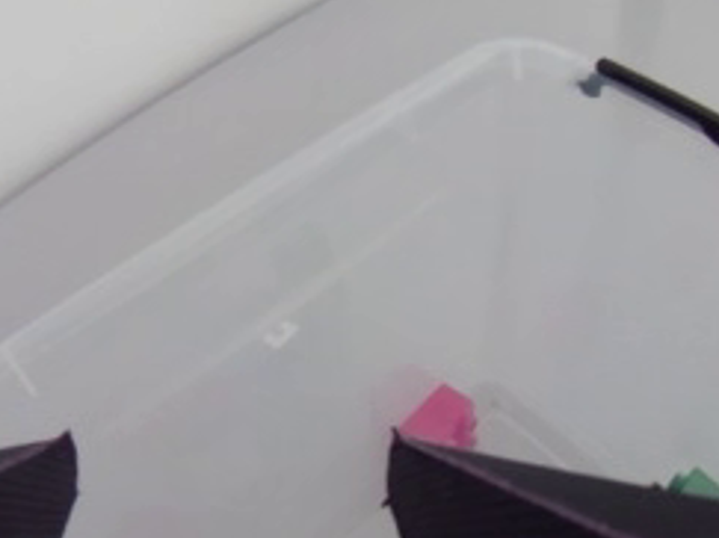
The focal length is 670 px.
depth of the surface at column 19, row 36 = 43.9cm
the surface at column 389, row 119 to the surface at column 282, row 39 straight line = 43.9cm
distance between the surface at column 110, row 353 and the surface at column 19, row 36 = 37.3cm
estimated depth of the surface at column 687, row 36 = 59.0cm
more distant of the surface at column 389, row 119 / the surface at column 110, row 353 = The surface at column 389, row 119
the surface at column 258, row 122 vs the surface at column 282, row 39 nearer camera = The surface at column 258, row 122
